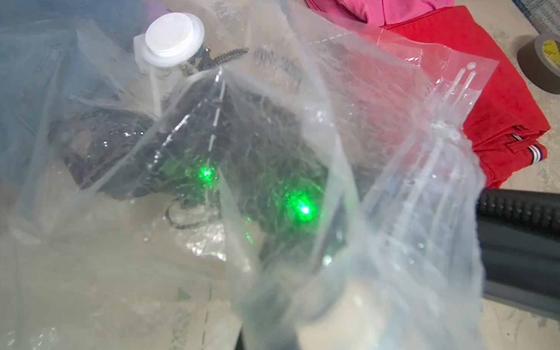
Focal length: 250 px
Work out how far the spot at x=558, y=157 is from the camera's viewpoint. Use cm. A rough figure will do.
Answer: approximately 42 centimetres
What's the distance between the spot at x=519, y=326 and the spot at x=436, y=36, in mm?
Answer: approximately 389 millimetres
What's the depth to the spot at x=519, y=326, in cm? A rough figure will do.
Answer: approximately 33 centimetres
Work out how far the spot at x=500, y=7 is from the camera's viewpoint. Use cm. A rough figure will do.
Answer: approximately 52 centimetres
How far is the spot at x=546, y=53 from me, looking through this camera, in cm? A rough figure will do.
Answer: approximately 46 centimetres
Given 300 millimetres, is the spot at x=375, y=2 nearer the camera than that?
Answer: no
